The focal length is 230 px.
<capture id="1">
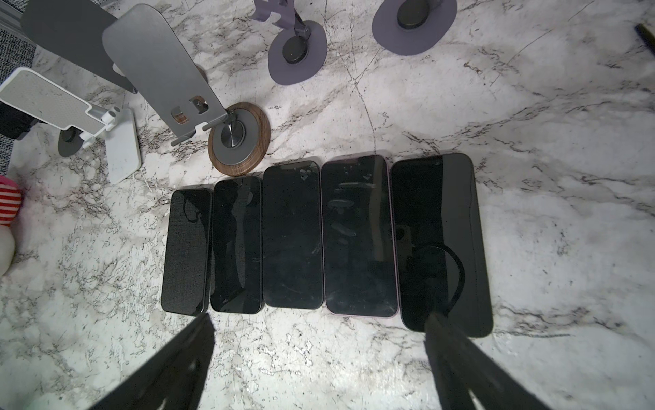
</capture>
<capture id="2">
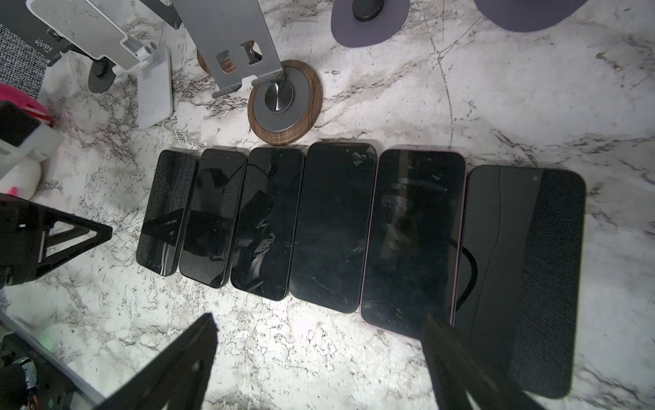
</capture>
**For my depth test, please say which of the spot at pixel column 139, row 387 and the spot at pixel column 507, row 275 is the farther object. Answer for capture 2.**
spot at pixel column 507, row 275

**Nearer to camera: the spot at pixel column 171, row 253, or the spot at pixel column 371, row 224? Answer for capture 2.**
spot at pixel column 371, row 224

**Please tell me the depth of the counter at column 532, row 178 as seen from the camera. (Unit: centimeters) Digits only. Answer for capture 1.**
19.7

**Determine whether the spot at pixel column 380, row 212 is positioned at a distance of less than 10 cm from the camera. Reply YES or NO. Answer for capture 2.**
NO.

